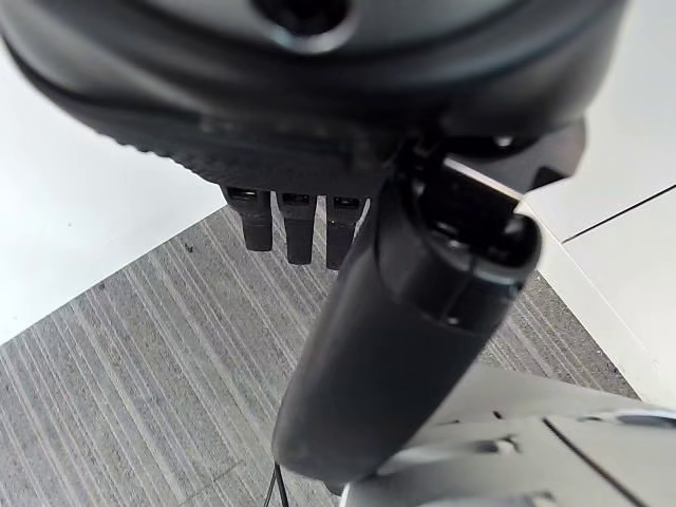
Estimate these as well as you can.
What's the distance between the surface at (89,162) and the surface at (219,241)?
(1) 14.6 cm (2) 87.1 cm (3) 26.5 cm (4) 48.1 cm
(3)
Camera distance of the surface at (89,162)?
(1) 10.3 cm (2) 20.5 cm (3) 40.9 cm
(3)
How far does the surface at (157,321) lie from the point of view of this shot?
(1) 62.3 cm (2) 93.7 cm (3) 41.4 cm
(1)
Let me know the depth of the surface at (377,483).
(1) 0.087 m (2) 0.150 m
(1)
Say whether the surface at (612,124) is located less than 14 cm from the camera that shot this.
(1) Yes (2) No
(2)
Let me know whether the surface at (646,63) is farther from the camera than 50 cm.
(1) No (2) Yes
(1)
